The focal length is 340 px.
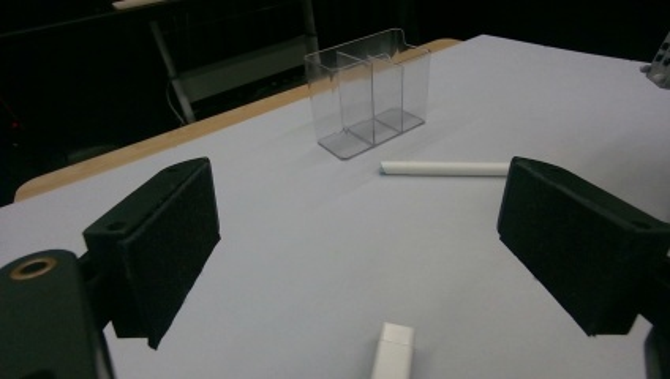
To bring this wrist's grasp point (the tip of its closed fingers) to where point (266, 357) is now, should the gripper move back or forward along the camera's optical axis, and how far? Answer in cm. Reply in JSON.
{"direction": "forward", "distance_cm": 10.0}

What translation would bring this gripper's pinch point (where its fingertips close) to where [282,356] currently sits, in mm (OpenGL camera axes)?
(-43, -101, -100)

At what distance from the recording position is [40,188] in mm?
441

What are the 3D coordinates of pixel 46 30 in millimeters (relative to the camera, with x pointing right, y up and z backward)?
(-722, 398, -853)

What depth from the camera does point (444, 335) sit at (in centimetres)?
21.0

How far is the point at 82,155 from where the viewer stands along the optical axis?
174.9cm

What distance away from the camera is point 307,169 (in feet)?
1.220

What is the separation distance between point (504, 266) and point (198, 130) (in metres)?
0.458

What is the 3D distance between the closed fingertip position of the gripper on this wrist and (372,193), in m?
0.217

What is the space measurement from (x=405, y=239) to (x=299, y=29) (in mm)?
2057

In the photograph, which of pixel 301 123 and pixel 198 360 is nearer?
pixel 198 360

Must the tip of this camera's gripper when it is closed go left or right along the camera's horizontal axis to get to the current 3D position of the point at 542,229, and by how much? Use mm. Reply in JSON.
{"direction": "right", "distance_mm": 40}

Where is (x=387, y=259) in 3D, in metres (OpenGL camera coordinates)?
(0.040, -0.053, -0.262)

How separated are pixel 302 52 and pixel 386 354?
6.277ft

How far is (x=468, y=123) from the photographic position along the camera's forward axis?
0.408 metres

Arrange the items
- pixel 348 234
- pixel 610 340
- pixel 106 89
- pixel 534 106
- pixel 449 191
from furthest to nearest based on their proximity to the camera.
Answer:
pixel 106 89 → pixel 534 106 → pixel 449 191 → pixel 348 234 → pixel 610 340

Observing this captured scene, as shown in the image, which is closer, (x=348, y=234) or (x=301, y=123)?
(x=348, y=234)

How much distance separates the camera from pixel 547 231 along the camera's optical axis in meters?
0.080

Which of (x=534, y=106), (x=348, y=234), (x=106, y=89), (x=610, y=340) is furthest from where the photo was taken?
(x=106, y=89)

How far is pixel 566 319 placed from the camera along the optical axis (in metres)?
0.209

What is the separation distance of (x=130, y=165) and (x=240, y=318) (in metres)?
0.291

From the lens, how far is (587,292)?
0.070 metres

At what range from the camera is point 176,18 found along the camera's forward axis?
5.554ft

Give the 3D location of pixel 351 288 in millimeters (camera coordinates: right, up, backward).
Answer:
(12, -71, -246)

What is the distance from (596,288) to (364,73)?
297 mm

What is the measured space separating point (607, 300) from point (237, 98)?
2.313m

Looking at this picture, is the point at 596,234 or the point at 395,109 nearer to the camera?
the point at 596,234
